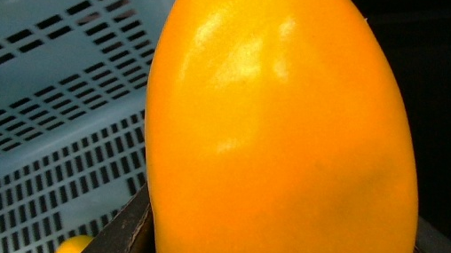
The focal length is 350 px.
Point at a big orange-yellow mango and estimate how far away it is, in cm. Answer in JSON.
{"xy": [279, 129], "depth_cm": 5.9}
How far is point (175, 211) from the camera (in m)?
0.064
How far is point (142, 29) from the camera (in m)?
0.351
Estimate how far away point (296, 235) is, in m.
0.059
